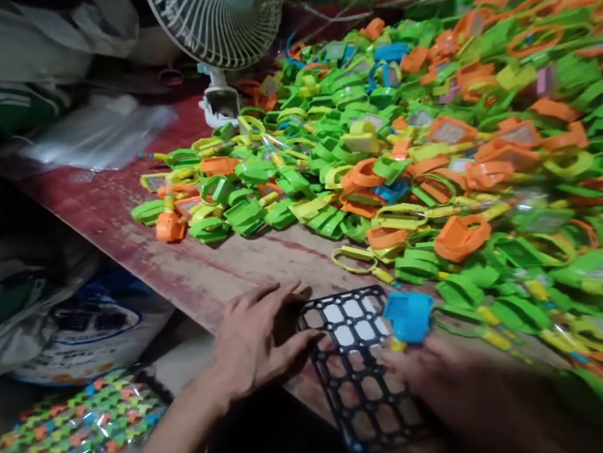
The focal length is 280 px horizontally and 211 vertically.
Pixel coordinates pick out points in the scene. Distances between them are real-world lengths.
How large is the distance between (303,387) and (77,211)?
1.528 feet

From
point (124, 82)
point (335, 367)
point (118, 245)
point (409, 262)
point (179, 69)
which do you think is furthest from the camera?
point (179, 69)

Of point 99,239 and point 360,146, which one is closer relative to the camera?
point 360,146

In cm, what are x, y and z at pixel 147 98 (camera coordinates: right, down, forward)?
(-35.5, -38.6, 65.7)

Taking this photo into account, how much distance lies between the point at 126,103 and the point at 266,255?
1.897 feet

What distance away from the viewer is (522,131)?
0.356 metres

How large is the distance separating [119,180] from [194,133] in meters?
0.196

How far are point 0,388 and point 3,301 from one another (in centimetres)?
52.5

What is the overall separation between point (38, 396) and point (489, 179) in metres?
1.215

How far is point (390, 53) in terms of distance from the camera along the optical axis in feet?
1.794

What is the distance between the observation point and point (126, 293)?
25.70 inches

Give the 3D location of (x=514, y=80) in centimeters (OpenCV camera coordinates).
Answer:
(28.2, -25.6, 41.4)

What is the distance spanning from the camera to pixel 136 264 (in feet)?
1.190

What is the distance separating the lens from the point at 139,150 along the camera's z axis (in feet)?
1.735

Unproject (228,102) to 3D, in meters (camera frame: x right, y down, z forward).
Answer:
(-0.160, -0.355, 0.634)

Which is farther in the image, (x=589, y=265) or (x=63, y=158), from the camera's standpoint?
(x=63, y=158)

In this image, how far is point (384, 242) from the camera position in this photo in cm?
34.5

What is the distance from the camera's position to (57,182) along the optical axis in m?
0.471

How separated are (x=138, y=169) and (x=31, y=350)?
0.576 m

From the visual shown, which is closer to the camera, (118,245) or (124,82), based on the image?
(118,245)

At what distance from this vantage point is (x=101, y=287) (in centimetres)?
62.1

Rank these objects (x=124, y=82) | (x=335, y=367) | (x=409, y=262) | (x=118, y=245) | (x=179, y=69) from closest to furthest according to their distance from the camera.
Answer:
(x=335, y=367)
(x=409, y=262)
(x=118, y=245)
(x=124, y=82)
(x=179, y=69)

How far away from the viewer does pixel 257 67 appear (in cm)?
74.8
